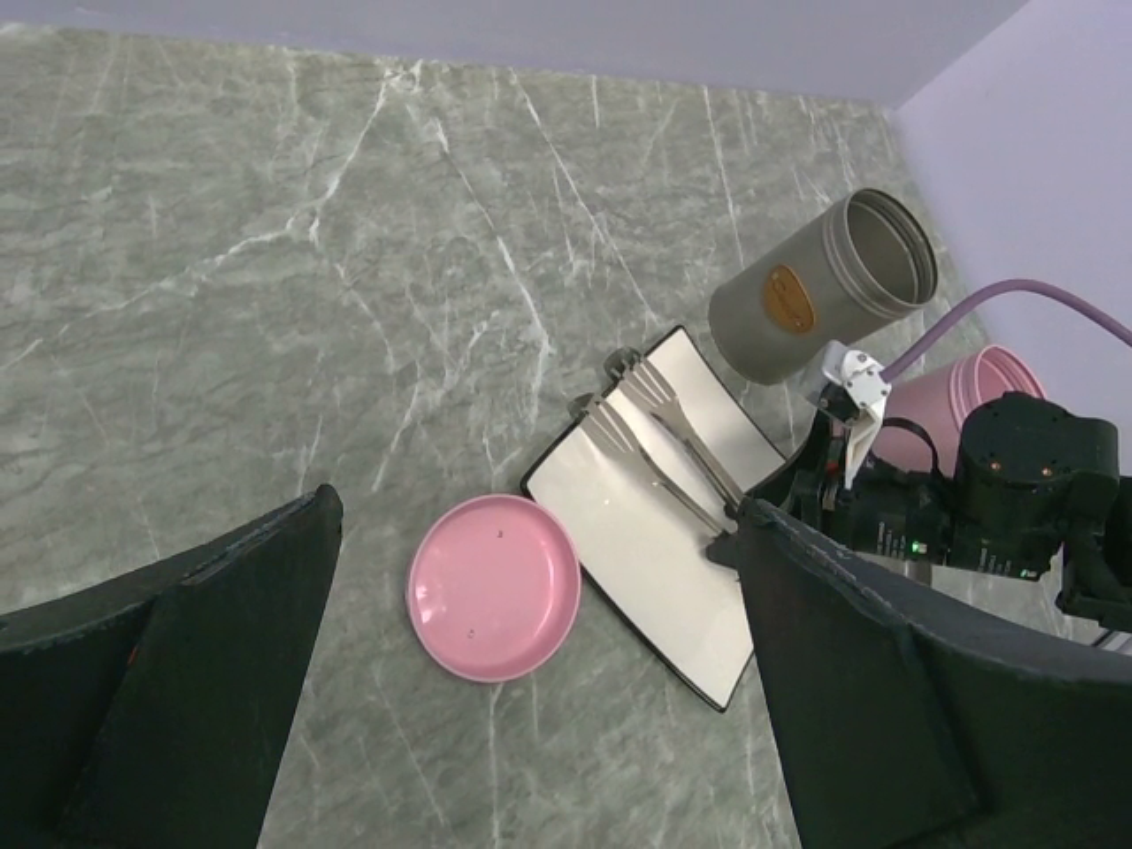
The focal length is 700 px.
distance from camera to the pink cylinder at <941, 397> - 53.2 centimeters
the shallow pink dish at <492, 593> aperture needed - 10.8 centimeters
the grey cylinder at <855, 273> width, estimated - 9.7 centimeters
